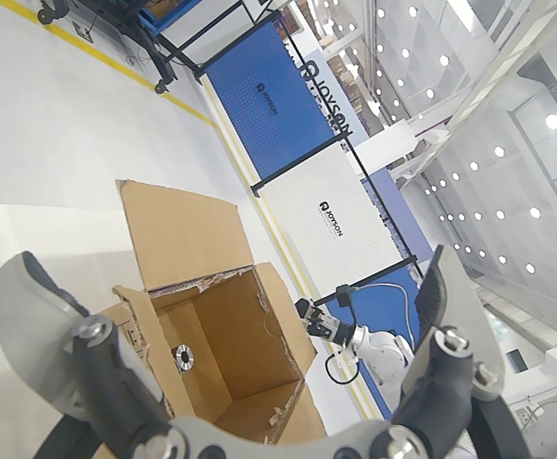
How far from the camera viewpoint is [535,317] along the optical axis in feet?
21.670

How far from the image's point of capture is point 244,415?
51.0 centimetres

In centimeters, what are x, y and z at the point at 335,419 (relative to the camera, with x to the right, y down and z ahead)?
(47.9, 159.3, 260.6)

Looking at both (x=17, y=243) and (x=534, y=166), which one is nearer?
(x=17, y=243)

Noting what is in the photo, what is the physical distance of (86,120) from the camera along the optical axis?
1604 millimetres

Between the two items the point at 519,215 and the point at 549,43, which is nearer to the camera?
the point at 549,43

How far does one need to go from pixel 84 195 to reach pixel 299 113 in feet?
7.813

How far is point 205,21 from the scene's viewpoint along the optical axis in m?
3.034

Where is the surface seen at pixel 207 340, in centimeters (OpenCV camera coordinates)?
(-14.0, 21.8, 62.2)

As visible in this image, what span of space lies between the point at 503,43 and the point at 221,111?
400.7cm

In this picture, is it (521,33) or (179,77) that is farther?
(521,33)

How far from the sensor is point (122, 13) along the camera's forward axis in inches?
87.16

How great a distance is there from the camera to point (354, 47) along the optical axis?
6.628 meters

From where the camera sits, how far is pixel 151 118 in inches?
87.41

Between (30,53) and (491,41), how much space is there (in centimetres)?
548.8

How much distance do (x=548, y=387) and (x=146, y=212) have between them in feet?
25.353

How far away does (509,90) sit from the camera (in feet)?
16.177
